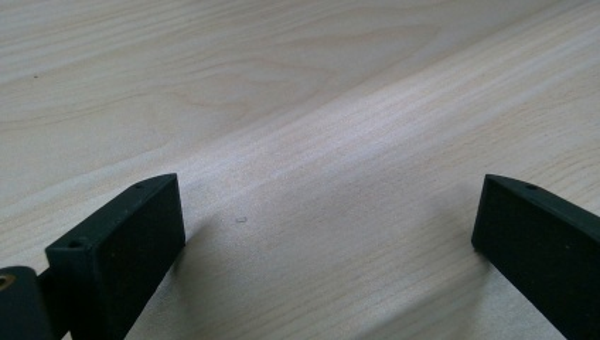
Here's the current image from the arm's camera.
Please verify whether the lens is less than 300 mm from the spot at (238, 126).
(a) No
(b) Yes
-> b
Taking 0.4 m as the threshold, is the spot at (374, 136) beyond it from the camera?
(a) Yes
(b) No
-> b
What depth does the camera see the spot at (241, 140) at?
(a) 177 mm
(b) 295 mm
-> a
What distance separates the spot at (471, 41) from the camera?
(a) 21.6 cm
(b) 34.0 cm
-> a
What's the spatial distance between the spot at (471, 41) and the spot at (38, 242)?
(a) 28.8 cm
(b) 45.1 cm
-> a
